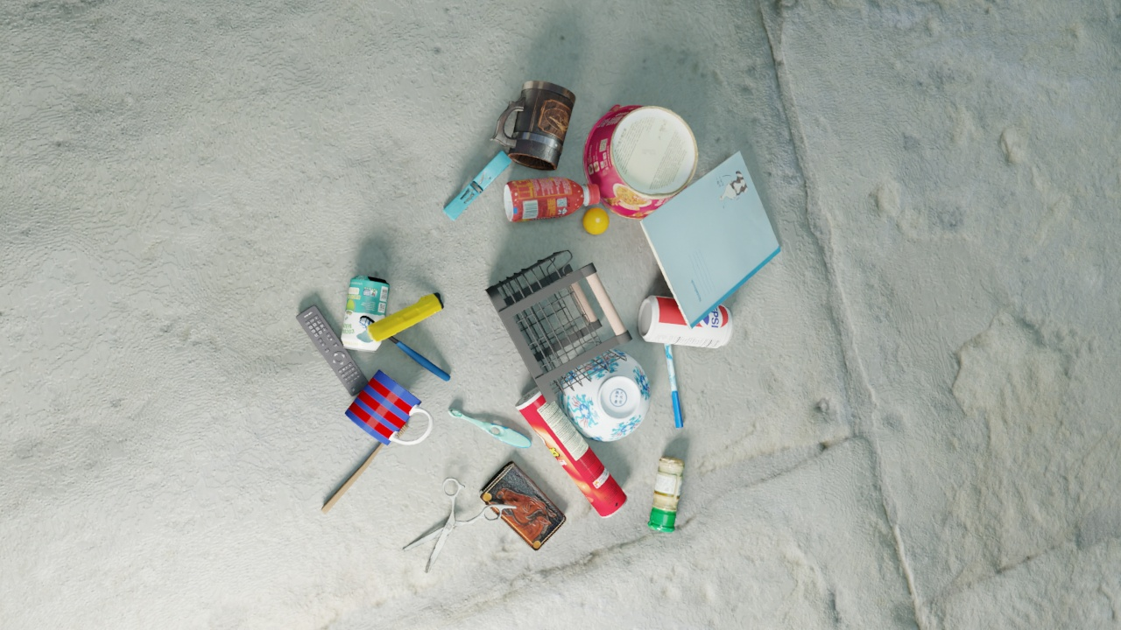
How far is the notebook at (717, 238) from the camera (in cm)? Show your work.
Edges: (662, 276), (762, 205)
True span across the line of sight ≈ 18.6 cm
Apparent span = √((762 - 662)² + (276 - 205)²) = 123 px
Focal length ≈ 800 px
Depth = focal length · true span / apparent span = 800 · 18.6 / 123 = 121.0 cm
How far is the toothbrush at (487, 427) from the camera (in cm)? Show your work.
Edges: (449, 409), (531, 445)
True span across the line of sight ≈ 13.1 cm
Apparent span = √((531 - 449)² + (445 - 409)²) = 90 px
Depth = focal length · true span / apparent span = 800 · 13.1 / 90 = 116.4 cm
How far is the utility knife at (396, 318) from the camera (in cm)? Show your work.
Edges: (360, 340), (441, 298)
True span across the line of sight ≈ 12.4 cm
Apparent span = √((441 - 360)² + (340 - 298)²) = 91 px
Depth = focal length · true span / apparent span = 800 · 12.4 / 91 = 109.0 cm
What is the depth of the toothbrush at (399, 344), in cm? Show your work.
Edges: (360, 316), (449, 380)
True span across the line of sight ≈ 15.2 cm
Apparent span = √((449 - 360)² + (380 - 316)²) = 110 px
Depth = focal length · true span / apparent span = 800 · 15.2 / 110 = 110.5 cm
